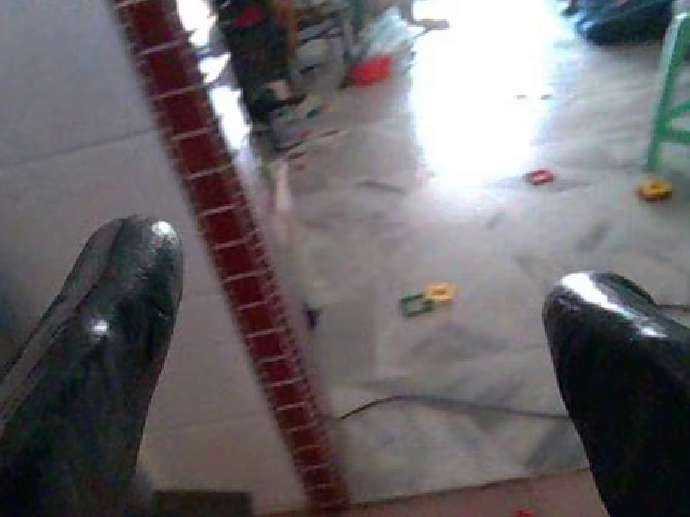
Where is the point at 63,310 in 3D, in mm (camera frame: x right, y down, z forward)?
(-35, 6, 74)

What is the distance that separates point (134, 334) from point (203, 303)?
0.74 meters

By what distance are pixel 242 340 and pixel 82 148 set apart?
0.32 m

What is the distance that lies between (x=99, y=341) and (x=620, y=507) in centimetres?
7.0

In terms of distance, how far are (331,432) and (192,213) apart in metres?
0.46

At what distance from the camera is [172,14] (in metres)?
0.62

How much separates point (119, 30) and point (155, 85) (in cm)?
6.3

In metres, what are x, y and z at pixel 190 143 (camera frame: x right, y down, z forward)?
(-0.176, -0.130, 0.685)

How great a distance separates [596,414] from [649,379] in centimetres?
1.5

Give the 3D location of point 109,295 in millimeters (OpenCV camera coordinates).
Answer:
(-30, 5, 76)

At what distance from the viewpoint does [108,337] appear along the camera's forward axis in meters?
0.07

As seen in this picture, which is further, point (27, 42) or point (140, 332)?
point (27, 42)

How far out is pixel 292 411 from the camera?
899mm

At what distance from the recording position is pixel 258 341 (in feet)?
2.73

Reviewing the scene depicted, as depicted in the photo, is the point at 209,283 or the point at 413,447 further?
the point at 413,447

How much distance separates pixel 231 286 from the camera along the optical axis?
0.79 metres

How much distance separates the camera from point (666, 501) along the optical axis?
0.234 feet

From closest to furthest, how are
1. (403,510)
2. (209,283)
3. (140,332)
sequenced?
(140,332)
(209,283)
(403,510)

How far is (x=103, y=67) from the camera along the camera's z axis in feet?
2.10

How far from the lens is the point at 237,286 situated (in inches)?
31.02

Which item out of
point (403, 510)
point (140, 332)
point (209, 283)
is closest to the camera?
point (140, 332)

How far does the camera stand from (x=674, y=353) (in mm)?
73

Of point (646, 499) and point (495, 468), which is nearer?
point (646, 499)
